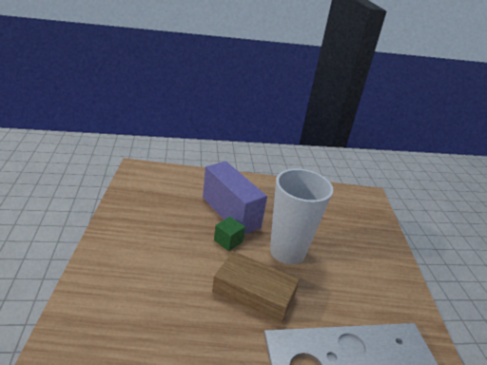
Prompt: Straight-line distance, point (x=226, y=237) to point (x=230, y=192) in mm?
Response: 65 mm

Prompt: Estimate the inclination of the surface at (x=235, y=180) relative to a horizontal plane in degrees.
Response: 0 degrees

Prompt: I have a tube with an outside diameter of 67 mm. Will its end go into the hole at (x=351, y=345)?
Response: no

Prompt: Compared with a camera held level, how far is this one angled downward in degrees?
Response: 34 degrees

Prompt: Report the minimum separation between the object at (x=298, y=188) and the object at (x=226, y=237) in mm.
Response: 36 mm

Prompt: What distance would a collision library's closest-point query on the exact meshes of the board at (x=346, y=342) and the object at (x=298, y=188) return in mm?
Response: 104 mm

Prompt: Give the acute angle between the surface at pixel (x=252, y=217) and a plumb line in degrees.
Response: 0 degrees

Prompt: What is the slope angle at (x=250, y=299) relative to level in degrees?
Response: 90 degrees

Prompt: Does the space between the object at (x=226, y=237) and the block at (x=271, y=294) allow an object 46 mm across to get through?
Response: no

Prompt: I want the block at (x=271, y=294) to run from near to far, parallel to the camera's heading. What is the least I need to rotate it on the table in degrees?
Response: 70 degrees

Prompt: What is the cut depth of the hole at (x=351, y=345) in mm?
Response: 4 mm

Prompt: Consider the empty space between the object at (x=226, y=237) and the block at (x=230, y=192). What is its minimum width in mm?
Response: 5 mm

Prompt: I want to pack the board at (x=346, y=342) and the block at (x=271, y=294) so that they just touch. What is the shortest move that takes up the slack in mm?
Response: 12 mm

